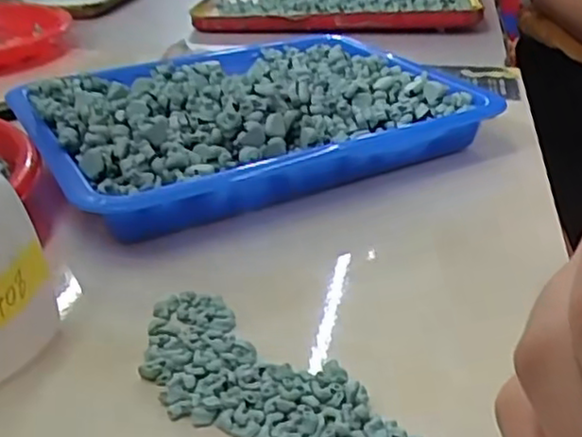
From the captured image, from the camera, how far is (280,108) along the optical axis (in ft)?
1.082

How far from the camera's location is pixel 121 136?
0.986 feet

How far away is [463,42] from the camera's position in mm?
560

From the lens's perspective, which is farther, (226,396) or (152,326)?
(152,326)

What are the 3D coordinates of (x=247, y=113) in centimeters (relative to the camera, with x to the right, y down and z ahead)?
(-2.0, -4.8, 31.7)

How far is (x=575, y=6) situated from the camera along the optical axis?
2.148ft

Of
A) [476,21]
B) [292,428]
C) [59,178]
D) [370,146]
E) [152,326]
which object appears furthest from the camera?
[476,21]

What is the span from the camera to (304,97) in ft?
1.085

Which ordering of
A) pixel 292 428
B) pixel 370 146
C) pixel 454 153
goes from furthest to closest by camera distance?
pixel 454 153 > pixel 370 146 > pixel 292 428

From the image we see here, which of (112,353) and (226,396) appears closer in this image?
(226,396)

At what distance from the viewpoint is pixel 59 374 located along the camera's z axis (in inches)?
8.40

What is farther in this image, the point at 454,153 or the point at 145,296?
the point at 454,153

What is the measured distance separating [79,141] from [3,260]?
10.8 centimetres

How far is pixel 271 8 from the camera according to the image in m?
0.598

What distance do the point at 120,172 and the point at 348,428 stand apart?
0.154m

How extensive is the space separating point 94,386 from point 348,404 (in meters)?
0.076

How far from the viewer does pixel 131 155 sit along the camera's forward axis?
0.957ft

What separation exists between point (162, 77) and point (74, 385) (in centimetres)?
22.6

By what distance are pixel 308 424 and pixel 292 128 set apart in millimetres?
171

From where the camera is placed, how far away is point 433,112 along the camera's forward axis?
352 mm

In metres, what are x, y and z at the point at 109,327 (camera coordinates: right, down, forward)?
(-0.061, 0.037, 0.235)

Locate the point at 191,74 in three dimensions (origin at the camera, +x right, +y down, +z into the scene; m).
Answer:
(-0.057, -0.082, 0.395)
